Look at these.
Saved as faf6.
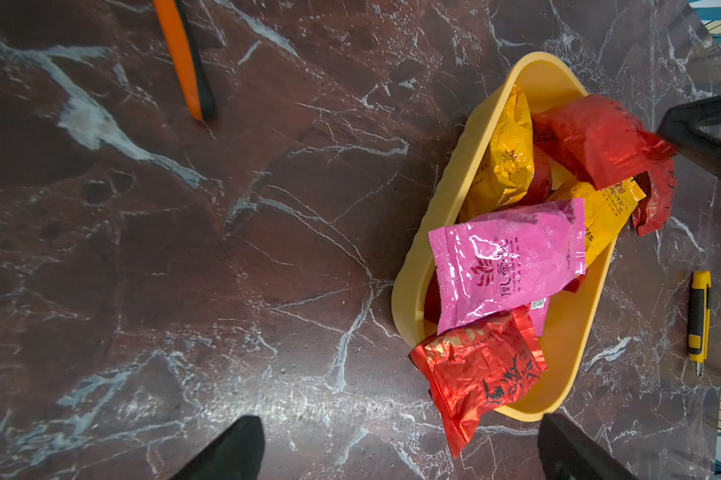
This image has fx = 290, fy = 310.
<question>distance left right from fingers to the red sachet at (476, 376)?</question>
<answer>Right: 41 millimeters.</answer>
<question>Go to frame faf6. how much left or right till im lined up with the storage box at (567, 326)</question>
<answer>Right: 146 millimeters.</answer>
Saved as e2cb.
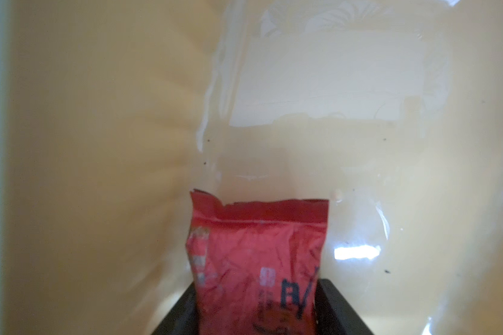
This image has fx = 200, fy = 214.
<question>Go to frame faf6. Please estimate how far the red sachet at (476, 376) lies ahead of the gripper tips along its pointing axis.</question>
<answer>52 millimeters.</answer>
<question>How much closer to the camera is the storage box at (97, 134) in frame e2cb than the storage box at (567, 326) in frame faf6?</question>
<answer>204 millimeters.</answer>
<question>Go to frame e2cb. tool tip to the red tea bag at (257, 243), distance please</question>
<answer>40 millimeters.</answer>
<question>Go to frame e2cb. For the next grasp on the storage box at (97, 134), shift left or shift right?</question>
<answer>Left.</answer>
